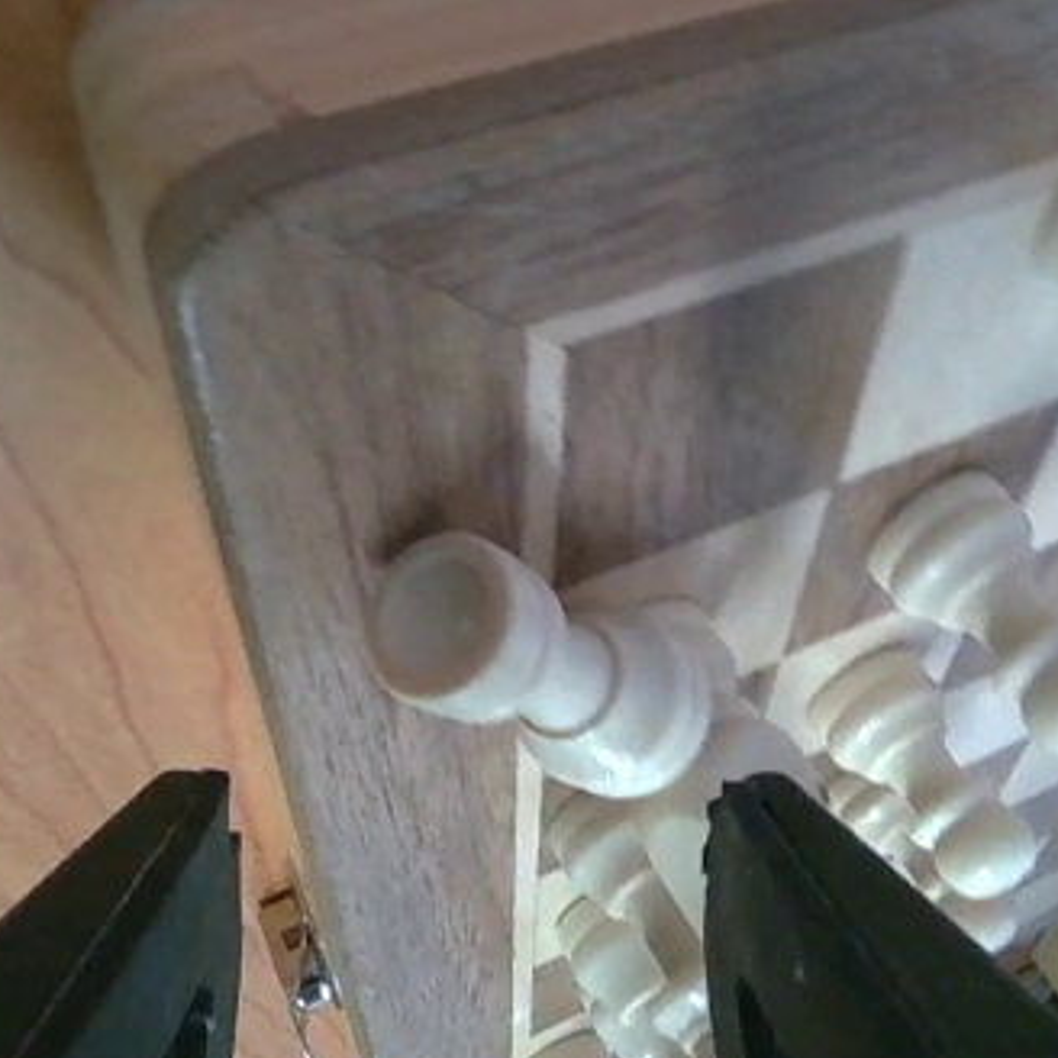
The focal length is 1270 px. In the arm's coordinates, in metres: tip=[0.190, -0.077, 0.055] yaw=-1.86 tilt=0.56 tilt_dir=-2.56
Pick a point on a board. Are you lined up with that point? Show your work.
Board: at (572, 237)
Spot straight below the gripper: (376, 652)
Error right in the picture ≈ 0.016 m
Error up in the picture ≈ 0.040 m
Picture right, in the arm's axes = (cos(yaw), sin(yaw)) = (cos(-1.86), sin(-1.86)) = (-0.285, -0.958)
Picture up, in the arm's axes = (-sin(yaw), cos(yaw)) = (0.958, -0.285)
Move = error right × picture right + error up × picture up = 0.016 × (-0.285, -0.958) + 0.040 × (0.958, -0.285) = (0.034, -0.027) m
Target = tip + move = (0.190, -0.077) + (0.034, -0.027) = (0.224, -0.104) m
Length of the move = √(0.034² + (-0.027)²) = 0.043 m
Lined up (within 0.02 m)? 0.043 ≥ 0.02, so no
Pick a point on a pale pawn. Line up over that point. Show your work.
Pale pawn: at (872, 714)
Spot straight below the gripper: (376, 652)
Error right in the picture ≈ 0.057 m
Error up in the picture ≈ -0.041 m
Picture right, in the arm's axes = (cos(yaw), sin(yaw)) = (cos(-1.86), sin(-1.86)) = (-0.285, -0.958)
Picture up, in the arm's axes = (-sin(yaw), cos(yaw)) = (0.958, -0.285)
Move = error right × picture right + error up × picture up = 0.057 × (-0.285, -0.958) + (-0.041) × (0.958, -0.285) = (-0.056, -0.043) m
Target = tip + move = (0.190, -0.077) + (-0.056, -0.043) = (0.134, -0.120) m
Length of the move = √((-0.056)² + (-0.043)²) = 0.071 m
Already lined up (within 0.02 m)? 0.071 ≥ 0.02, so no
